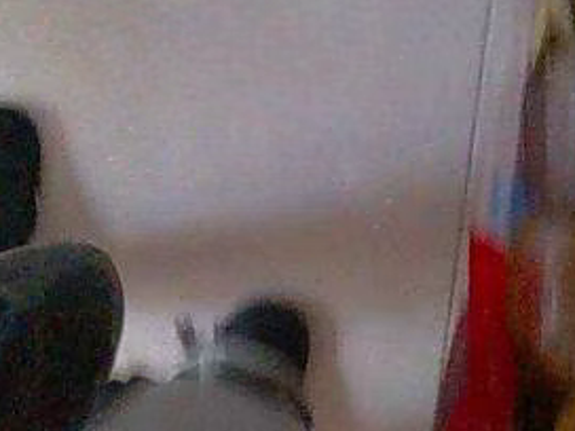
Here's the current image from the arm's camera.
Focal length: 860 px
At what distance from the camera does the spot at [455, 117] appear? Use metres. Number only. 0.625
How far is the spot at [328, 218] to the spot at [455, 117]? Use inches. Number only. 4.7
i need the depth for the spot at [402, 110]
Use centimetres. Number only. 62.8
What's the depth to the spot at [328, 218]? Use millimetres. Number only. 642
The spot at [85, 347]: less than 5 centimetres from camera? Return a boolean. false
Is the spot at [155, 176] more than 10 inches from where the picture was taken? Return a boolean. true
